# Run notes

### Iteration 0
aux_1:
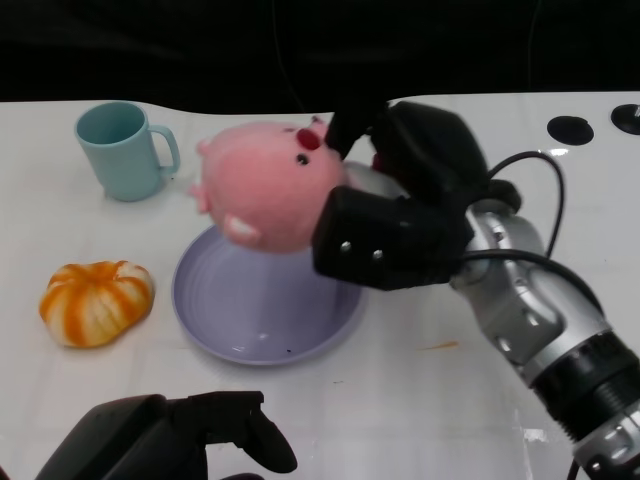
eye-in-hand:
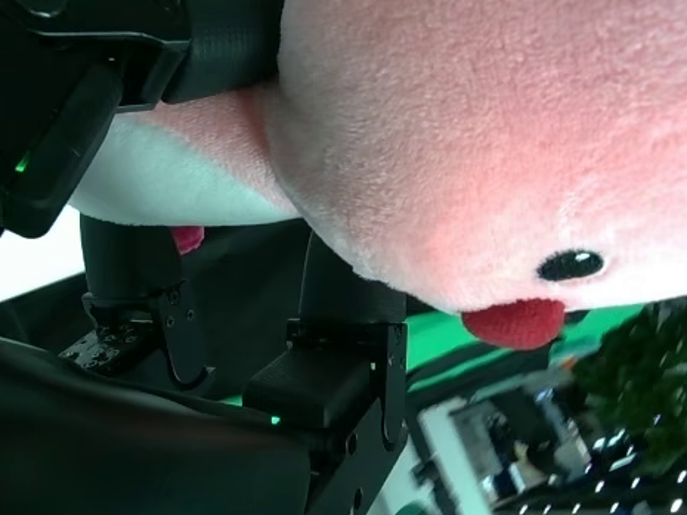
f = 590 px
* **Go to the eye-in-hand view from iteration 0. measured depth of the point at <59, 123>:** 6.6 cm.

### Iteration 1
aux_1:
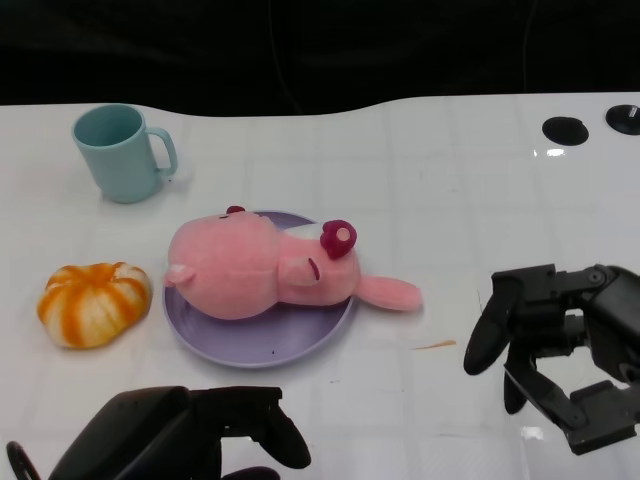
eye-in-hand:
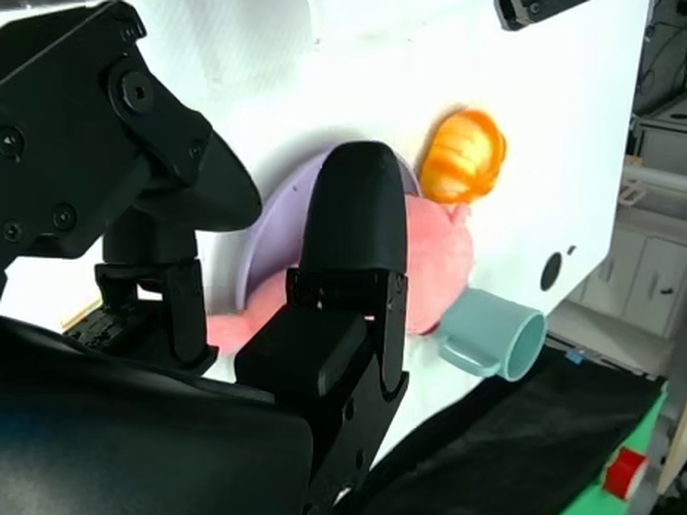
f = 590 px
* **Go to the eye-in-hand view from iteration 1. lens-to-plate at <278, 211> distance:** 41.1 cm.
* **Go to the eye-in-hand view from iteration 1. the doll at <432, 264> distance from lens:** 40.1 cm.
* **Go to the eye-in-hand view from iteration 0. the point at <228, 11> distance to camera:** 7.6 cm.
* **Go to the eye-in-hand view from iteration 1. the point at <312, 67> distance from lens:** 40.5 cm.
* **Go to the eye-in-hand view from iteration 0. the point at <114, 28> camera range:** 6.6 cm.
